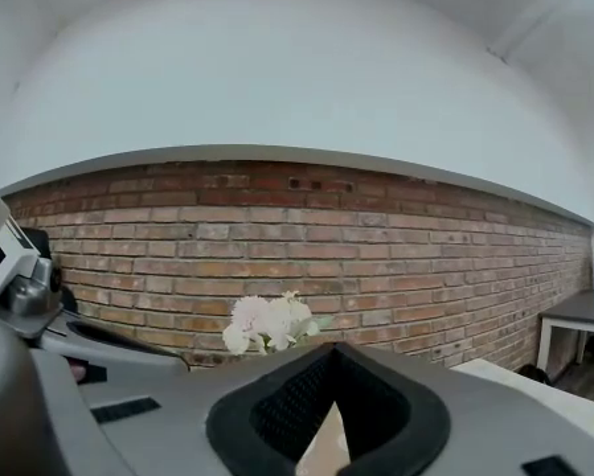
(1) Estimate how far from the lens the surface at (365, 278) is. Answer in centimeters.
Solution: 65.7cm.
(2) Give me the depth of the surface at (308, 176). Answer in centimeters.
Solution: 70.9cm.
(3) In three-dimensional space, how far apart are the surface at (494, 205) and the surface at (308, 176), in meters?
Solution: 0.970m.
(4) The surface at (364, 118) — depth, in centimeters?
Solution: 60.1cm.
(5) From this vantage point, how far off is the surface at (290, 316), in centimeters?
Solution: 27.9cm.
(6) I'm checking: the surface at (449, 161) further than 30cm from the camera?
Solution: Yes.
